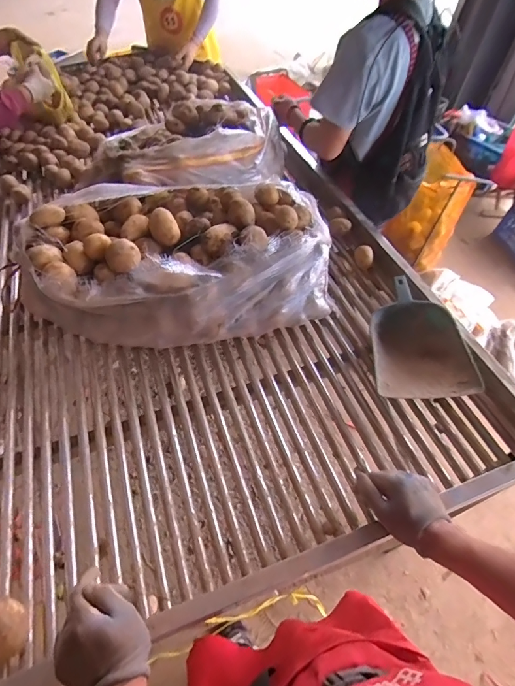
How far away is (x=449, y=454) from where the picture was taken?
2.273 ft

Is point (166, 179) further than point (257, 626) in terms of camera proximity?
No

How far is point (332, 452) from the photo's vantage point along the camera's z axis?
2.238 feet

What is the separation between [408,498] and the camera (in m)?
0.528

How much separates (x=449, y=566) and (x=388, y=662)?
13.8cm

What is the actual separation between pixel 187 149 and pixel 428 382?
2.526 ft

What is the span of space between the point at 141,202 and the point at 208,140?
24.8 centimetres

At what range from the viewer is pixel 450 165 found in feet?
5.601

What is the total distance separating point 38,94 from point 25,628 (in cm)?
140.4

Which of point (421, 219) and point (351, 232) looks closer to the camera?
point (351, 232)

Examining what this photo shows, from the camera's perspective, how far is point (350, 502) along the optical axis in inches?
24.72

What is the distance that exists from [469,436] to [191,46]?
1.922 meters

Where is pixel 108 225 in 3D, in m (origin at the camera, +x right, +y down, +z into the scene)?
(-0.327, -0.259, 0.823)

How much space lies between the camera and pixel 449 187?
5.060 feet

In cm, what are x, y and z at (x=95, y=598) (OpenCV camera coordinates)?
(-19.5, 30.7, 45.1)

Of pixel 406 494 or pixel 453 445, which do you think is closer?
pixel 406 494

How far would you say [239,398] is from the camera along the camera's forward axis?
747 millimetres

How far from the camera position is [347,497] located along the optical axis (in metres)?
0.634

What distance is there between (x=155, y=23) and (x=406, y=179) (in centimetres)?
149.3

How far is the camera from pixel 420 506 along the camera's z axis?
526 millimetres

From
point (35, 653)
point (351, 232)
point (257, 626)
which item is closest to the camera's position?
point (35, 653)

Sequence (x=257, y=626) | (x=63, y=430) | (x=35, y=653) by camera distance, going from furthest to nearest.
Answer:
(x=257, y=626), (x=63, y=430), (x=35, y=653)

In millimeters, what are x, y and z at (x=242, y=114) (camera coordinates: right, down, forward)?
(-44, -690, 1131)
